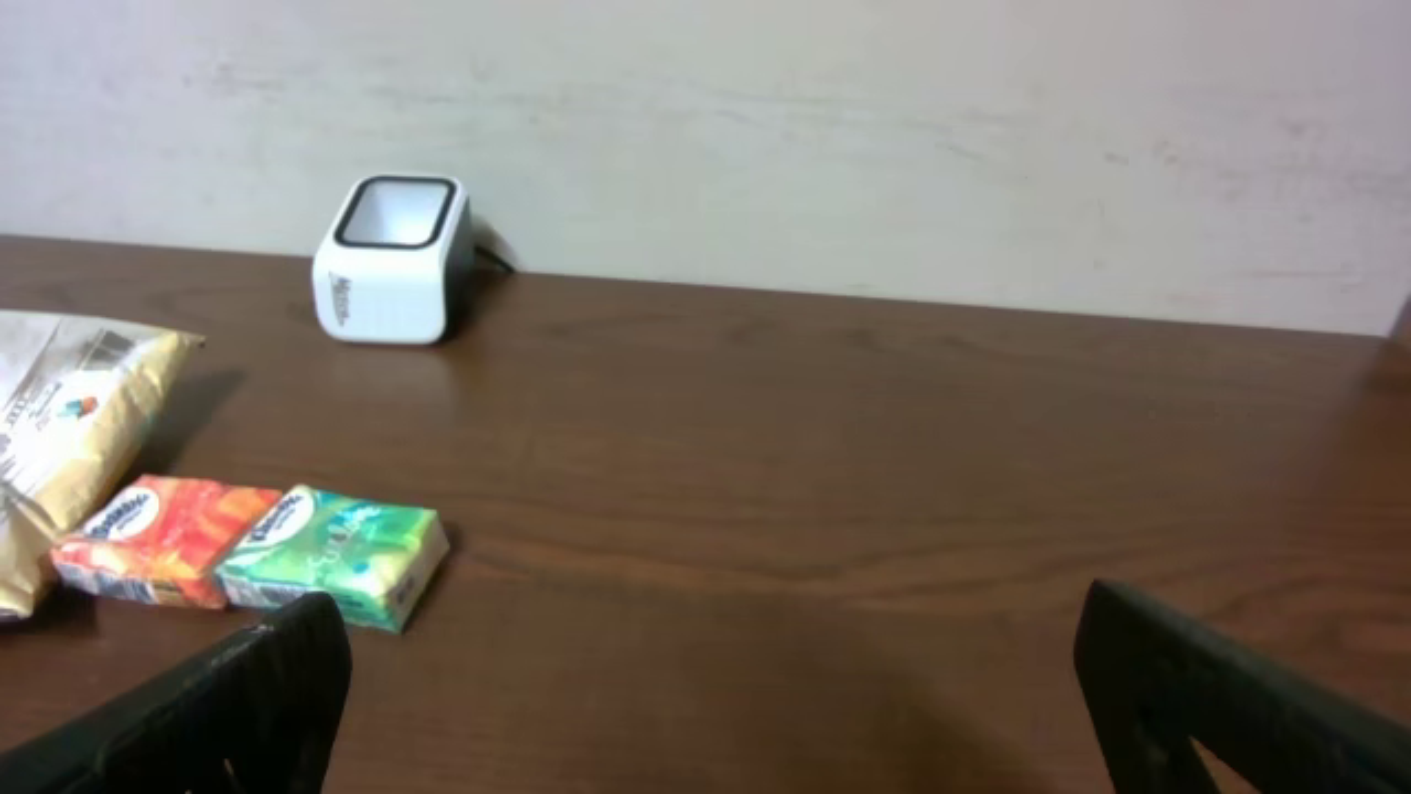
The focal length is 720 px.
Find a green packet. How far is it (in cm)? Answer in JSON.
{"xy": [349, 548], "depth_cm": 28.7}
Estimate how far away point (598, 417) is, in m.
0.429
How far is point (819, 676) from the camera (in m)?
0.281
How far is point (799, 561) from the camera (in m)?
0.334
